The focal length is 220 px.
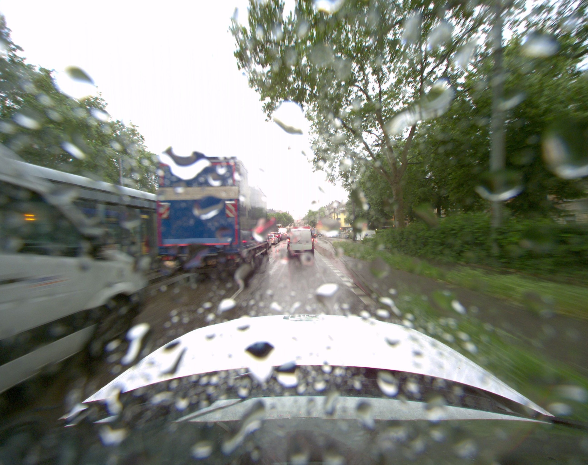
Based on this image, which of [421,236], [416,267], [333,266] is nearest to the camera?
[416,267]

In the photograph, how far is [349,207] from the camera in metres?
50.2

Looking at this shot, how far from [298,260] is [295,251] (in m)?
0.55

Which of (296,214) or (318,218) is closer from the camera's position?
(296,214)

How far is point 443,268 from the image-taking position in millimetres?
7889

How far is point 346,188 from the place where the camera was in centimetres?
2358

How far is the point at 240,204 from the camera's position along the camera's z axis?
22.2ft

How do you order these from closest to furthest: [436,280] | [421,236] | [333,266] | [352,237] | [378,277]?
[436,280] → [378,277] → [333,266] → [421,236] → [352,237]

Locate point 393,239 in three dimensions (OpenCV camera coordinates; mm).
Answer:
(6634, 585, 15277)

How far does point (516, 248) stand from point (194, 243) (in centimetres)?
982

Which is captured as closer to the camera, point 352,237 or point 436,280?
point 436,280

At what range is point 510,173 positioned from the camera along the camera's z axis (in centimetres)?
1645

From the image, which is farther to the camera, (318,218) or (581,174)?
(318,218)

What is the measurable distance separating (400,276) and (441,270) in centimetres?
137

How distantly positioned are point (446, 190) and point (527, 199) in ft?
30.6

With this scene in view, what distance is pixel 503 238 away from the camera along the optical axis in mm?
7236

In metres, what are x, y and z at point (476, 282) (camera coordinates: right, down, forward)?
(4.26, 1.22, 5.26)

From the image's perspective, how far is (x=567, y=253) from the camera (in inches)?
225

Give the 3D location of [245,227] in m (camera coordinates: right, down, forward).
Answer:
(-1.63, -0.11, 6.83)

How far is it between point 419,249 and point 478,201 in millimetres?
17524

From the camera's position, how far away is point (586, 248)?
5.73 metres

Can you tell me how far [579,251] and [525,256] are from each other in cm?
123

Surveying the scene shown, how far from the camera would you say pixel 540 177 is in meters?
14.2
